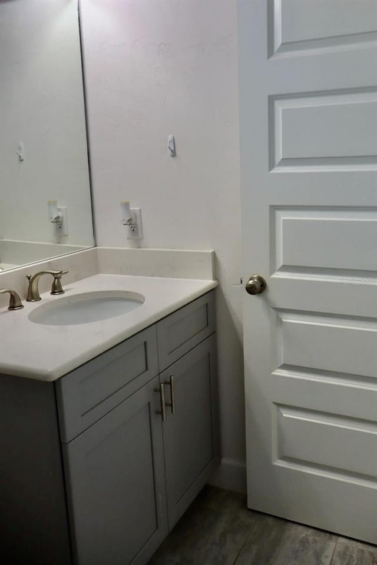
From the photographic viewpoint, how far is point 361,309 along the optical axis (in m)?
1.68

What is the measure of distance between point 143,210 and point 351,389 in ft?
3.41

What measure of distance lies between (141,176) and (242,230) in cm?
52

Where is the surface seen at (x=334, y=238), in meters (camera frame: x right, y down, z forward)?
(0.47, -0.14, 1.67)

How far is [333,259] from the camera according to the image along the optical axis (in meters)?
1.69

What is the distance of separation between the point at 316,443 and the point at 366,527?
13.1 inches

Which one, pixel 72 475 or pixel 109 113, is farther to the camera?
pixel 109 113

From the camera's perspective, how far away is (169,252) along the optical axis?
82.0 inches

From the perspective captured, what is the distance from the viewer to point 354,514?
1.84 metres

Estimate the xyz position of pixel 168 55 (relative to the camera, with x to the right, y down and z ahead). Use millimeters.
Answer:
(-75, -841, 1930)

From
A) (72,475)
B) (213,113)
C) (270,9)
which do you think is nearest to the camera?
(72,475)

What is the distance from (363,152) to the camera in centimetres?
158

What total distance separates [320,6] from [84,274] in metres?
1.30

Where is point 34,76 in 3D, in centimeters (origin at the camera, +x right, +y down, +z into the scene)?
(-58, -78, 197)

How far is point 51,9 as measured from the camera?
2035 millimetres

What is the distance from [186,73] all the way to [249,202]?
1.83 ft

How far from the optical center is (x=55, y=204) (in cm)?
209

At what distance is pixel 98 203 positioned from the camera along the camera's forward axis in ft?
7.23

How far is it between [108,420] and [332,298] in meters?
0.82

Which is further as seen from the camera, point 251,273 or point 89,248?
point 89,248

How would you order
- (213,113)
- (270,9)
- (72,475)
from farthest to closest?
1. (213,113)
2. (270,9)
3. (72,475)

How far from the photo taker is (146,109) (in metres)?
2.01

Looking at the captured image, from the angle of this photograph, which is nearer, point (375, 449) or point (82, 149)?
point (375, 449)
